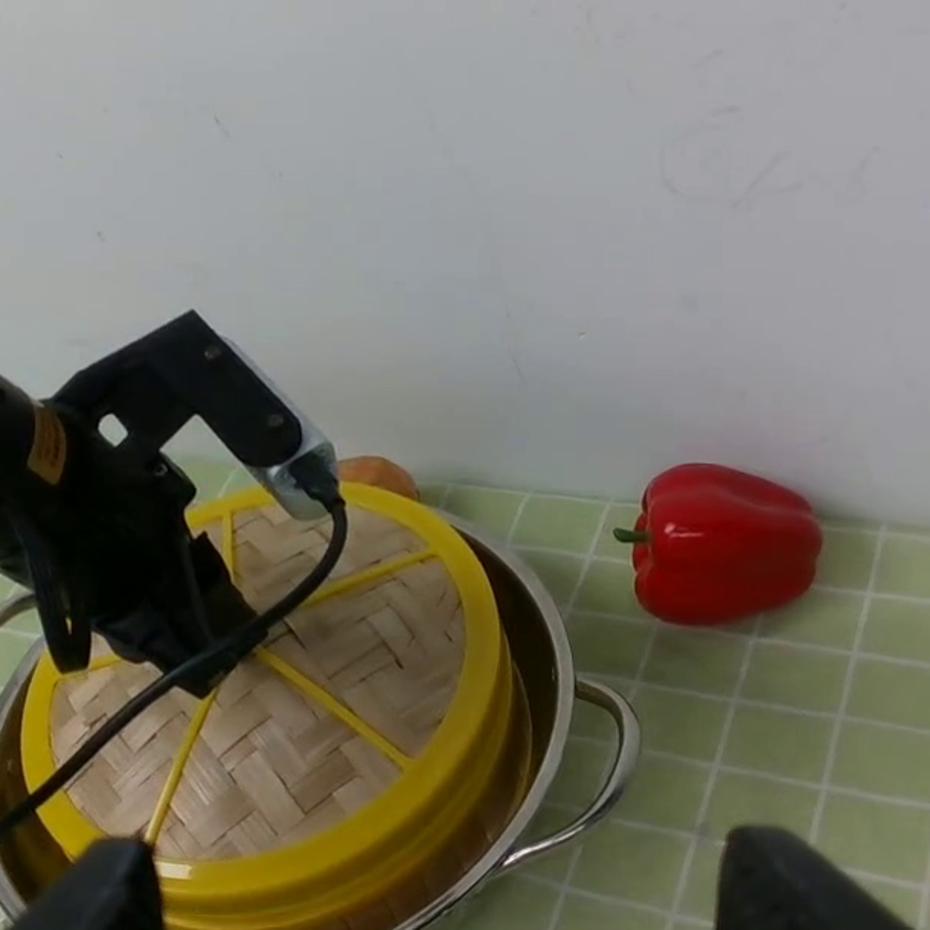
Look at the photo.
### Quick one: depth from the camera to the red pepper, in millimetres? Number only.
653

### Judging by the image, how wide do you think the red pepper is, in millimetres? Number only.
89

